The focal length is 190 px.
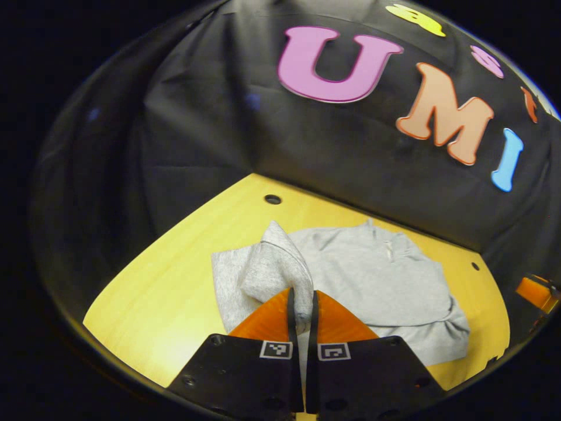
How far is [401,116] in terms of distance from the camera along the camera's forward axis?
348mm

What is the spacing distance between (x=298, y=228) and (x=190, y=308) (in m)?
0.300

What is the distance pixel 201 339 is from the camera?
176 mm

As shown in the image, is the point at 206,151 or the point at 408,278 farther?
the point at 206,151

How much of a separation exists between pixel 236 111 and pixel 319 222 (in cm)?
43.3

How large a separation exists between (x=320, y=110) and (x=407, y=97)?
239 millimetres

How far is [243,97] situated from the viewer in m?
0.444

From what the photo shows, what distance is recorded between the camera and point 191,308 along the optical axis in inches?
8.46

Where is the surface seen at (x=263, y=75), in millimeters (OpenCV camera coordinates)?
(-66, -423, 390)

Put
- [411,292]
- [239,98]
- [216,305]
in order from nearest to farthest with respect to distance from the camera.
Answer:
[216,305], [411,292], [239,98]

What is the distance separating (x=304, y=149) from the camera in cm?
49.7

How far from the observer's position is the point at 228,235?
365 mm

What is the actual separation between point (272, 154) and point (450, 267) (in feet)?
2.278

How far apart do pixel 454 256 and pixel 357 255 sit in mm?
440

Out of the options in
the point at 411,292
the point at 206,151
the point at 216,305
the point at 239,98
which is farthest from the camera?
the point at 206,151

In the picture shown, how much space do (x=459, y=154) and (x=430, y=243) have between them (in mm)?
349

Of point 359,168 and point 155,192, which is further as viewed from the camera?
point 155,192

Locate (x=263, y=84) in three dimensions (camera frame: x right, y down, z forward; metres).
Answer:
(-0.064, -0.395, 0.409)

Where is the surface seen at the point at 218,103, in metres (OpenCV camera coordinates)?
(-0.195, -0.355, 0.451)

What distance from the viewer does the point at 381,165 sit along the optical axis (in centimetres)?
44.7

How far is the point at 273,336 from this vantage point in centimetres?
7.7

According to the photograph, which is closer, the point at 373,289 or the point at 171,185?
the point at 373,289

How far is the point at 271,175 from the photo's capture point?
1.930 feet
